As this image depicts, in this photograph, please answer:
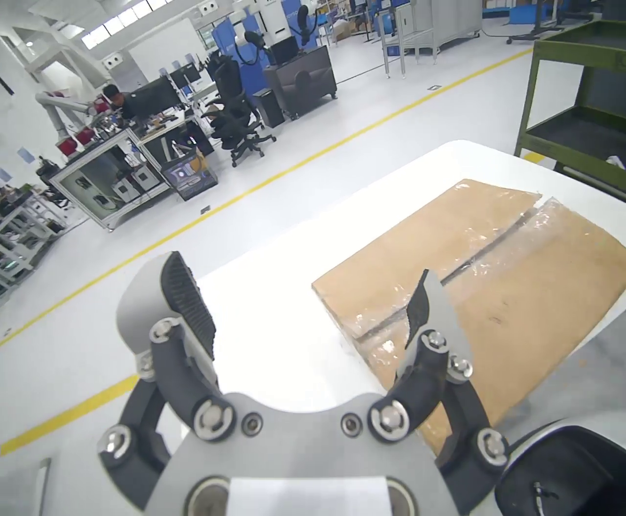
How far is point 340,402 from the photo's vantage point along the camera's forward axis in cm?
37.9

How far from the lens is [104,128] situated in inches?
109.84

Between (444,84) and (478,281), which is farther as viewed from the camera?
(444,84)

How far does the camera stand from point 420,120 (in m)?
2.185

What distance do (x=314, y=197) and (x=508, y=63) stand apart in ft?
9.754

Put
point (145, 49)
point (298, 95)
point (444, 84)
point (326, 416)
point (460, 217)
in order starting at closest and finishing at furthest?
1. point (326, 416)
2. point (460, 217)
3. point (444, 84)
4. point (298, 95)
5. point (145, 49)

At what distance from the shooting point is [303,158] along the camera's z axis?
2509mm

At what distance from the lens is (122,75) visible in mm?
4472

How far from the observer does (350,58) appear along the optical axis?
4746mm

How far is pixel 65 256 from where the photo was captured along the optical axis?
10.408ft

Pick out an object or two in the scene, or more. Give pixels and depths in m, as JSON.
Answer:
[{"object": "box", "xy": [490, 274], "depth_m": 0.262}]

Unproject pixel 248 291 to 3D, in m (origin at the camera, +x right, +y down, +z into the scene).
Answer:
(-0.147, 0.081, 0.613)

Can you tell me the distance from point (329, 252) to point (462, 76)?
3.407m

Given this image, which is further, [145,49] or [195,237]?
[145,49]

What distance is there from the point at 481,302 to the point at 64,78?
649.8cm

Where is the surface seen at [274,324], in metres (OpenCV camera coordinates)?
(-0.067, 0.141, 0.523)

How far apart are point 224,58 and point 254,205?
1.749 metres

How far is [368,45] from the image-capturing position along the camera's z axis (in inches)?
199.95
